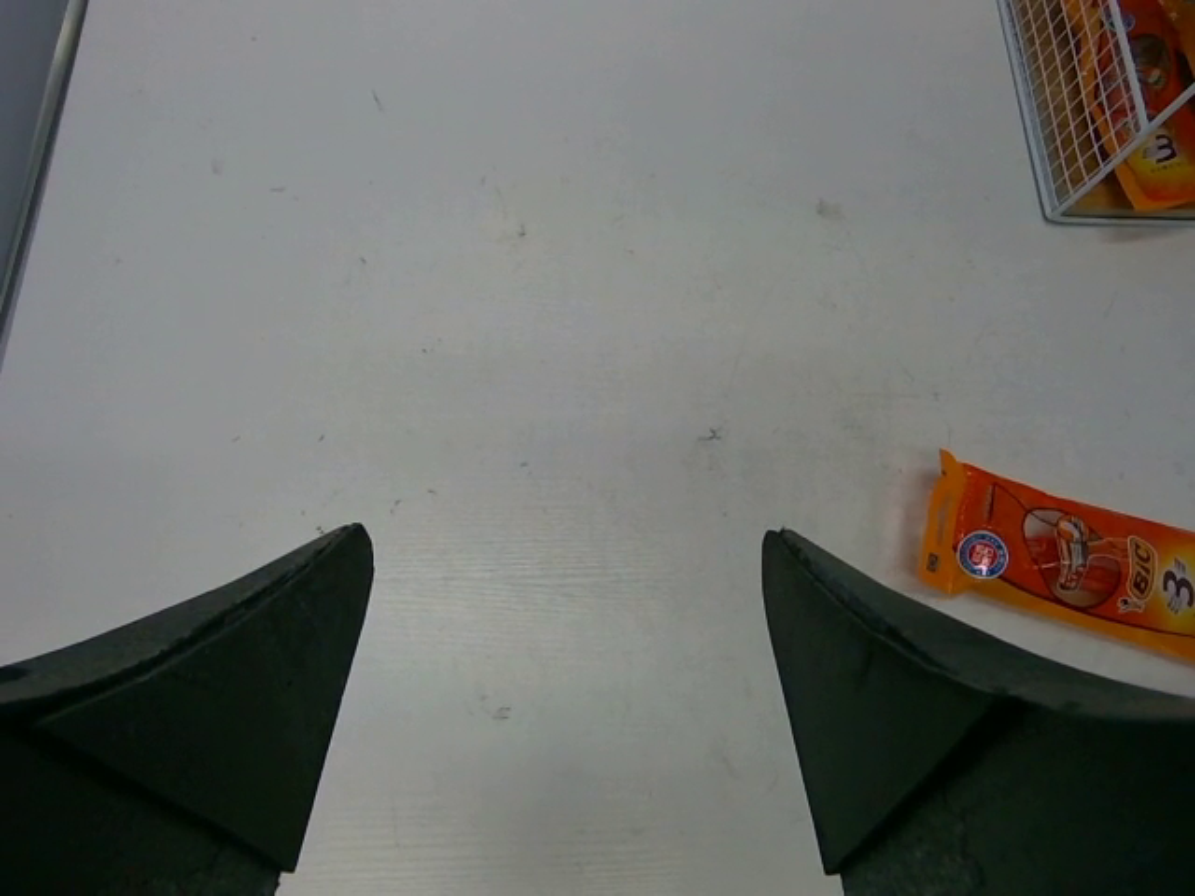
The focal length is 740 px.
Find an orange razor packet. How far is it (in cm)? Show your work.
Position in the image: (1102, 570)
Edges: (1050, 617), (1082, 502)
Size in pixels = √((1082 − 1050)² + (617 − 502)²) = 119 px
True size ≈ 6.6 cm
Depth = focal length × true size / size in pixels = 740 × 6.6 / 119 = 41.0 cm
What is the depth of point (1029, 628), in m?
0.396
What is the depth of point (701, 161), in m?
0.466
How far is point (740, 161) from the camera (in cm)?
46.7
